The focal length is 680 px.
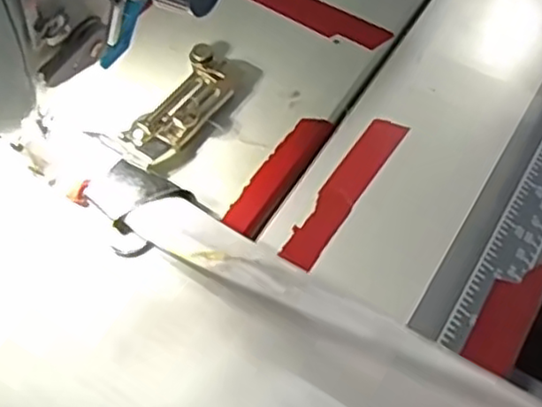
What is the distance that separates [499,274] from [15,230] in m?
0.217

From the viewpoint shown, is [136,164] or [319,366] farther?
[136,164]

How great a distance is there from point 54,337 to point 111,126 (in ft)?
0.365

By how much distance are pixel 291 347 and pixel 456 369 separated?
6.3 cm

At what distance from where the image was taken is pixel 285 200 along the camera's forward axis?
317 millimetres

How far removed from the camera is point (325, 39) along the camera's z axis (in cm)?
36.9

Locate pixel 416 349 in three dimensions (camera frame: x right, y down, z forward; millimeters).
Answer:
(53, 53, 250)

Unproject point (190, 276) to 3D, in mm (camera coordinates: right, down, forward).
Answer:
(-34, 31, 290)

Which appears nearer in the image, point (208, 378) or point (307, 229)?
point (208, 378)

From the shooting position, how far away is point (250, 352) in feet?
0.883

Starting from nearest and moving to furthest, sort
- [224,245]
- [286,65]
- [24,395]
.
[24,395] < [224,245] < [286,65]

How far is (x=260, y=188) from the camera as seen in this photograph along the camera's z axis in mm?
317

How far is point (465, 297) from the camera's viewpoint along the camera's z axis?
0.962 feet

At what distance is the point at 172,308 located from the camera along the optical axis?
286 millimetres

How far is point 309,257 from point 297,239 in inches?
0.41

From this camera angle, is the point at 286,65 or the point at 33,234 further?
the point at 286,65

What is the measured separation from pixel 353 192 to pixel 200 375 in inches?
4.49

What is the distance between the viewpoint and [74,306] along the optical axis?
0.288 m

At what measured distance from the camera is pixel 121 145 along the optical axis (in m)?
0.322

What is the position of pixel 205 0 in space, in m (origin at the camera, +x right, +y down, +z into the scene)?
(-0.021, -0.064, 0.214)

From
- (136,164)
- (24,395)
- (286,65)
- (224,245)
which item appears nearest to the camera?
(24,395)

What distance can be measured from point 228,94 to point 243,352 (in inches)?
5.35

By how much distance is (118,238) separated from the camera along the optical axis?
11.84 inches
